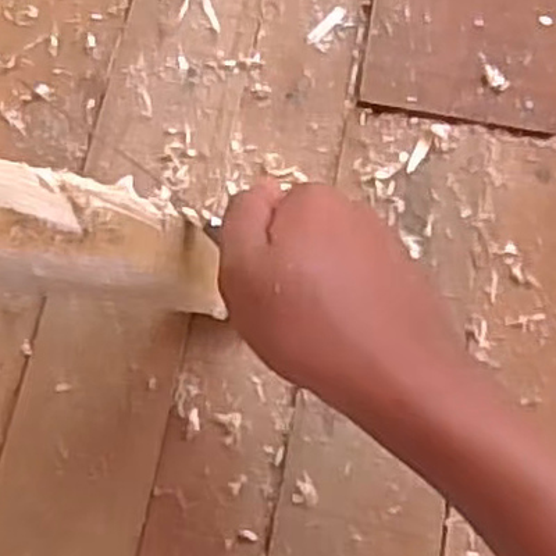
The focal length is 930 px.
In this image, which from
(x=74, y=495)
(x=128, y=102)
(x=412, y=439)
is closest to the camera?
(x=412, y=439)

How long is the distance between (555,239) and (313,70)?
172 millimetres

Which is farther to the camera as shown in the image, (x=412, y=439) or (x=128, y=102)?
(x=128, y=102)

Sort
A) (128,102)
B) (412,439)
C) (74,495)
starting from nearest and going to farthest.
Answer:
1. (412,439)
2. (74,495)
3. (128,102)

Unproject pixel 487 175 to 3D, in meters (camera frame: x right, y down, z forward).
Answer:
(0.122, -0.061, 0.556)

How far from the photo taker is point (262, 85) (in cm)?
56.5

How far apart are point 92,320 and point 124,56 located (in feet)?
0.549

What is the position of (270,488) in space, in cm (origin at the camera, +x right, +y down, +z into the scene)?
(-0.6, 10.8, 51.3)

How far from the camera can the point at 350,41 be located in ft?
1.894

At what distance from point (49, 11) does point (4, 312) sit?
19.5 cm

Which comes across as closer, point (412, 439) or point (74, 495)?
point (412, 439)

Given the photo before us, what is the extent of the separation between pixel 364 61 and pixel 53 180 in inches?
11.46

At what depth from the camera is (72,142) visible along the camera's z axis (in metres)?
0.549

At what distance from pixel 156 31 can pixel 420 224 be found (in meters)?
0.202

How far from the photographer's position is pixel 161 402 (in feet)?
1.700

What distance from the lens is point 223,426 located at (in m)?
0.520

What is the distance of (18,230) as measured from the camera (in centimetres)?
29.4

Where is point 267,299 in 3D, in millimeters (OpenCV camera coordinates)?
(-5, 7, 364)

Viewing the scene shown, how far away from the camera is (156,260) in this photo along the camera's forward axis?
394 mm

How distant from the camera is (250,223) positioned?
15.15 inches

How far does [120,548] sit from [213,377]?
0.099 metres

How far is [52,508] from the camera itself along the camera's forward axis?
0.499 m
